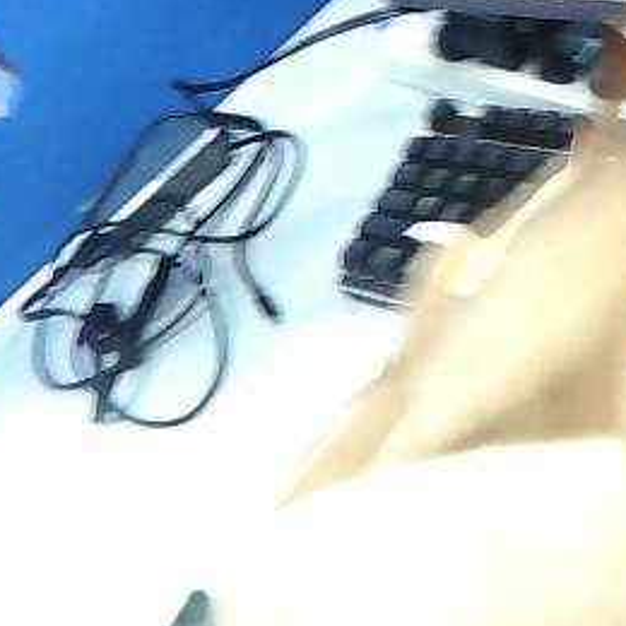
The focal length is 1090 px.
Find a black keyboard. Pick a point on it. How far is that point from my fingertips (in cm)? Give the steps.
Where the fingertips would meet: pixel (224, 605), depth ≈ 9.6 cm
Black keyboard: pixel (475, 152), depth ≈ 62.4 cm
Forward = object depth − fingertip depth = 62.4 − 9.6 = 52.8 cm
Right of the fingertips ≈ 9.4 cm
Down from the fingertips ≈ -5.2 cm
Total distance = √(forward² + right² + down²) = √(52.8² + 9.4² + (-5.2)²) = 53.9 cm
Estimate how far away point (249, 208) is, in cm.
74.1
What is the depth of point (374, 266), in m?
0.609
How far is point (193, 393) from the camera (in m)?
0.640
